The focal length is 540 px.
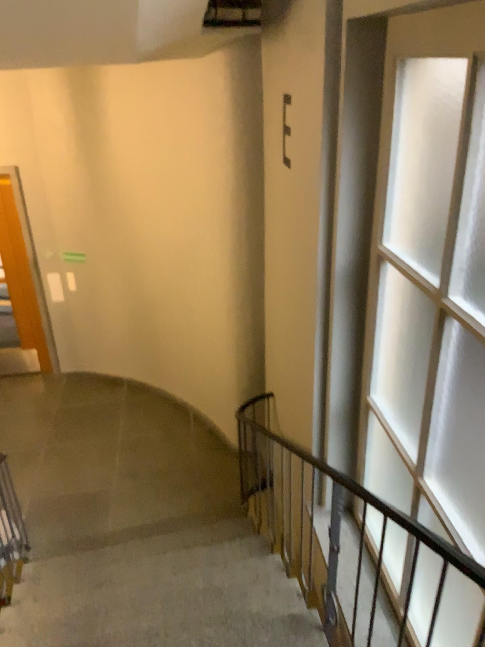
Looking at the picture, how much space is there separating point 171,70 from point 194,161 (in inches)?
27.7

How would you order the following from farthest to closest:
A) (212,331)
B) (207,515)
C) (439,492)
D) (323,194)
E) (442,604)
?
(212,331), (207,515), (323,194), (439,492), (442,604)

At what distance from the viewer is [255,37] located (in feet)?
11.7

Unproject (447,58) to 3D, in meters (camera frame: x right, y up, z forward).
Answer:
(0.75, 0.94, 1.99)

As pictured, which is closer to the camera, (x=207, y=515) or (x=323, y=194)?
(x=323, y=194)

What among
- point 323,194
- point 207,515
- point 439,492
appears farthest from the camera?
point 207,515

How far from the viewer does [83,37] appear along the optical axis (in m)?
2.71

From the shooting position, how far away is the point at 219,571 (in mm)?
3172

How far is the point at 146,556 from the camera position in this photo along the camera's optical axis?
11.7 feet

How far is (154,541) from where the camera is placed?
3.82 m

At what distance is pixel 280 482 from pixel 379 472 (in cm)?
54

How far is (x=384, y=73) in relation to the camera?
2.31m

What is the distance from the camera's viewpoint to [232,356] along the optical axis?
4781 mm

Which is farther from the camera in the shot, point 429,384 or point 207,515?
point 207,515

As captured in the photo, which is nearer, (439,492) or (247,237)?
(439,492)

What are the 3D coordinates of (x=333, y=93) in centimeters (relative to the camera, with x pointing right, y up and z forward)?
(41, 98, 240)

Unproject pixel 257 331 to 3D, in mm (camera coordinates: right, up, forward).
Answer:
(136, -123, 4570)

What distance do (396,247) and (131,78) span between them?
3.14m

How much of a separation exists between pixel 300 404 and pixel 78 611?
70.3 inches

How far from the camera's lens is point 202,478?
4879 mm

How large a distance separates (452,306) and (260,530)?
2.44 m

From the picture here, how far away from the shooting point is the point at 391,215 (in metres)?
2.59

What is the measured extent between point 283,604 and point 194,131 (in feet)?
10.9
